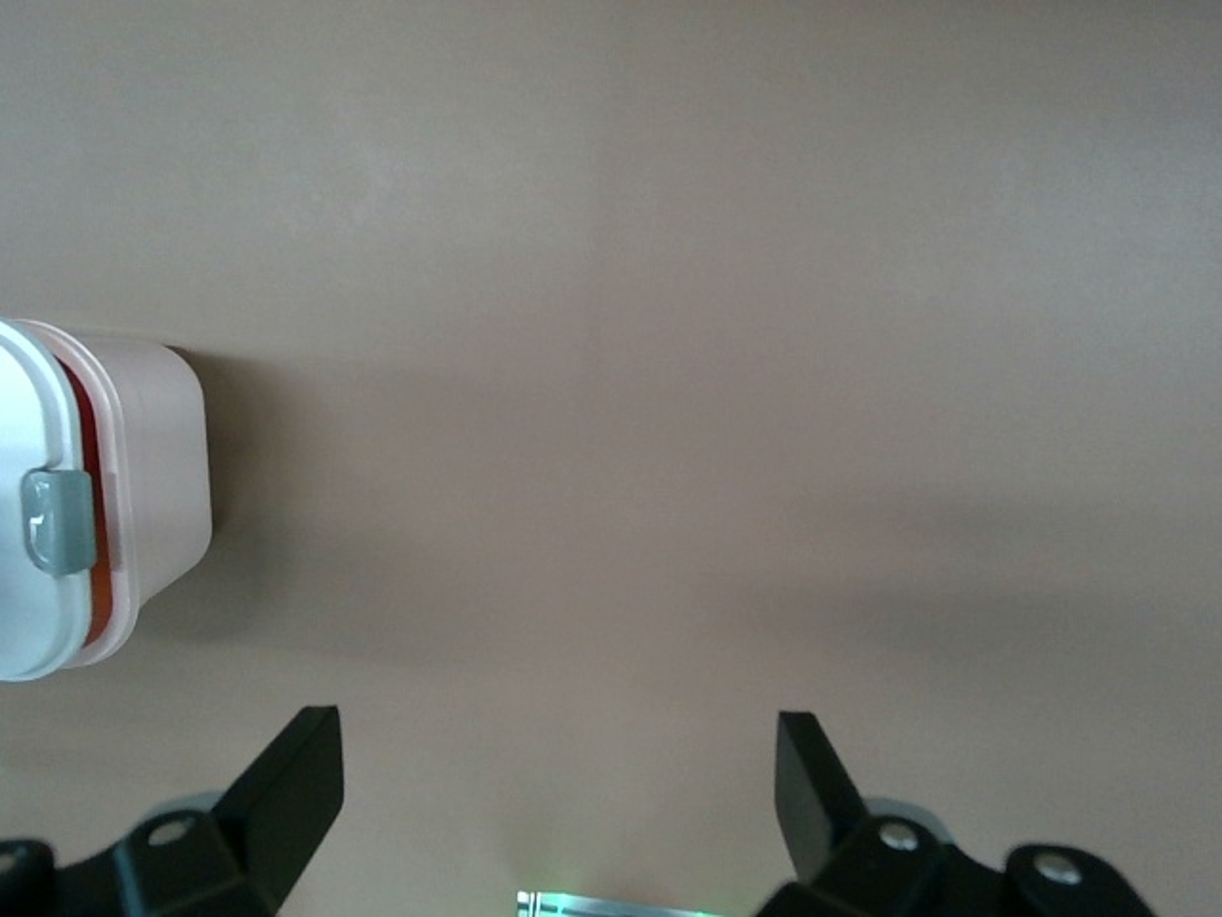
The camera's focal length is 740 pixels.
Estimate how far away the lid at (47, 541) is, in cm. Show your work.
Actual size ≈ 21.0 cm
Opposite edges: (47, 352), (47, 673)
Size in the image = 673 − 352 = 321 px
Distance from the camera = focal length × actual size ÷ size in the image = 740 × 21.0 ÷ 321 = 48.4 cm
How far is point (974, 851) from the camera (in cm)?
64.6
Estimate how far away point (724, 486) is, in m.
0.591
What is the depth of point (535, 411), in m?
0.588
